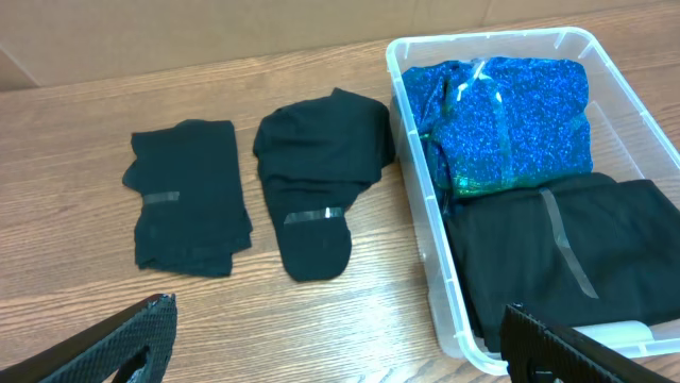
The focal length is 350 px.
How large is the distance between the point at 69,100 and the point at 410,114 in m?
0.571

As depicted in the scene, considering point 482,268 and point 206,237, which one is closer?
point 482,268

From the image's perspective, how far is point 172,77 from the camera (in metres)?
0.601

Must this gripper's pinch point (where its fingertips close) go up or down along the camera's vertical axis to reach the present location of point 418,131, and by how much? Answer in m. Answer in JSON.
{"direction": "up", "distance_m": 0.105}

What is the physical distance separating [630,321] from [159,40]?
71.4 centimetres

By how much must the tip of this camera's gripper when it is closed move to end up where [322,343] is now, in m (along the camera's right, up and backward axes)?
(-0.021, -0.137, -0.296)

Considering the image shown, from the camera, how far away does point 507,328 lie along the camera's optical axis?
9.3 centimetres

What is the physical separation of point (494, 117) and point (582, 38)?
0.660ft

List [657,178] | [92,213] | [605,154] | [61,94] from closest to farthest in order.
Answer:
1. [657,178]
2. [605,154]
3. [92,213]
4. [61,94]

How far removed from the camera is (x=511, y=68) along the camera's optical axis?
0.401m

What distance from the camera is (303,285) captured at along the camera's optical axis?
423 millimetres

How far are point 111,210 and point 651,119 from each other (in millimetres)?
678

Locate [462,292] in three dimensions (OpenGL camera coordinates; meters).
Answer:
(0.121, -0.099, -0.344)

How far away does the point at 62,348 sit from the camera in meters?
0.062

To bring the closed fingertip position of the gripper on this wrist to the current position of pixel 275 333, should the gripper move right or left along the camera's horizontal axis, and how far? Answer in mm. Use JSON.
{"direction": "left", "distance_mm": 75}

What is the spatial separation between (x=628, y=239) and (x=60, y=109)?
2.640 ft

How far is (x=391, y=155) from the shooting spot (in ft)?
1.674

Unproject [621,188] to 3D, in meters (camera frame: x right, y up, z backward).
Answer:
(0.305, 0.004, -0.373)

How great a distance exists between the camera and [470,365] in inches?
14.95

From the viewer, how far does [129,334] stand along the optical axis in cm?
7.4

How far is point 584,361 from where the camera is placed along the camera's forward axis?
0.065m

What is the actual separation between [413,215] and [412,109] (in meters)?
0.139

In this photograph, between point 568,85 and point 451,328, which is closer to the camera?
point 451,328

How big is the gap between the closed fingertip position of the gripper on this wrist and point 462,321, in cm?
21.6

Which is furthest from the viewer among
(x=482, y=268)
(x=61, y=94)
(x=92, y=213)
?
(x=61, y=94)

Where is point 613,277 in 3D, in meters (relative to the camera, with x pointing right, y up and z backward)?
(0.256, -0.079, -0.321)

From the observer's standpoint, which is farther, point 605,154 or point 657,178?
point 605,154
